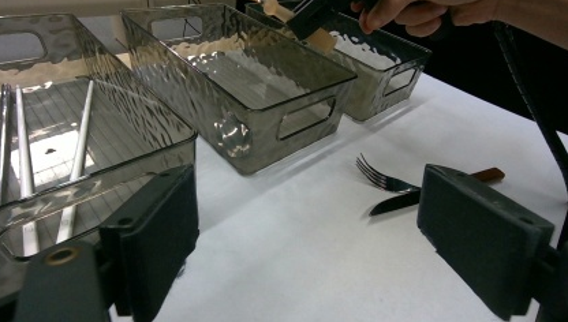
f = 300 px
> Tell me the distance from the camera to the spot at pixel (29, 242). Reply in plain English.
Approximately 19.5cm.
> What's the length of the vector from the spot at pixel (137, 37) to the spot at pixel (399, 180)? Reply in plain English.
Just about 34.1cm.
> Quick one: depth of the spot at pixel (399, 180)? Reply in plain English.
It's 31.7cm away.
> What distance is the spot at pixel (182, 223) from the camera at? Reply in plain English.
I'd say 8.5cm.
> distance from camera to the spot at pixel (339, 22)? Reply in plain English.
I'd say 52.6cm.
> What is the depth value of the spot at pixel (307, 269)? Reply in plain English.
Close to 22.7cm.
